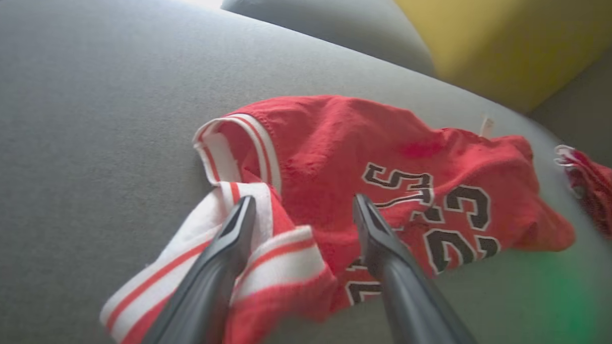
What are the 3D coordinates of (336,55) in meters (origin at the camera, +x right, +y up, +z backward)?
(0.049, 0.190, -0.392)

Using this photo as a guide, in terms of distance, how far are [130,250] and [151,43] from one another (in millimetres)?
226

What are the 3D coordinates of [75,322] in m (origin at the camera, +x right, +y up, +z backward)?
(-0.120, -0.079, -0.122)

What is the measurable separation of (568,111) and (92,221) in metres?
0.969

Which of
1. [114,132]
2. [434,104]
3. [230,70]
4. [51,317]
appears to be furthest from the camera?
[434,104]

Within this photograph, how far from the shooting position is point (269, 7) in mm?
537

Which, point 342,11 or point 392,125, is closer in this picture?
point 392,125

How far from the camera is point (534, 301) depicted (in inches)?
9.50

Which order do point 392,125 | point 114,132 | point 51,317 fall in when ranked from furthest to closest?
point 392,125 > point 114,132 > point 51,317

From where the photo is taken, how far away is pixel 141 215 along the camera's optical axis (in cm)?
15.7

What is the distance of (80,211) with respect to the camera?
0.479 ft

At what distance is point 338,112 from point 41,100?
0.235m

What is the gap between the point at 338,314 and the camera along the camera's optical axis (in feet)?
0.562

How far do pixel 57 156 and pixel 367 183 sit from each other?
0.223 metres

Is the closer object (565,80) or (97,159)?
(97,159)

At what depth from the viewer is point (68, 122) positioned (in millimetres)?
174

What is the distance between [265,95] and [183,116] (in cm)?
8.8

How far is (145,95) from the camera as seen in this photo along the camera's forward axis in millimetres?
211

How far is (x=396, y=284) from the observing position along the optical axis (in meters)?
0.069

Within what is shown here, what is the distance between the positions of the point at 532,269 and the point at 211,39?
0.455 metres

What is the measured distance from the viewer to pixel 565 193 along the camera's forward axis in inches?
15.44

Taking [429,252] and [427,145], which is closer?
[429,252]

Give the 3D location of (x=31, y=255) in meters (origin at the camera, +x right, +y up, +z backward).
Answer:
(-0.151, -0.047, -0.126)
